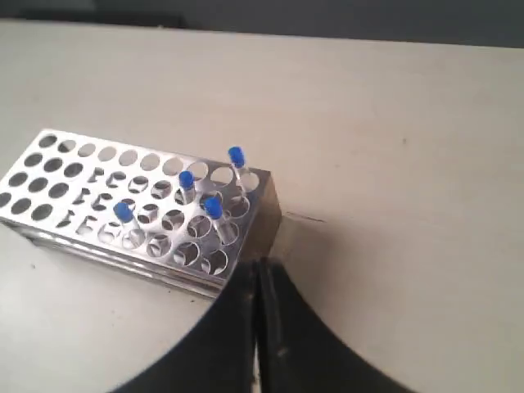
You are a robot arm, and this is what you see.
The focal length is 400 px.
Question: With 4 inches more along my pointing direction, would I still be short of the blue cap located at [235, 153]? Write 1 for yes and 0 for no.
Answer: 1

Question: Determine if the blue cap located at [235, 153] is positioned left of the end effector. Write 1 for yes and 0 for no.
Answer: 1

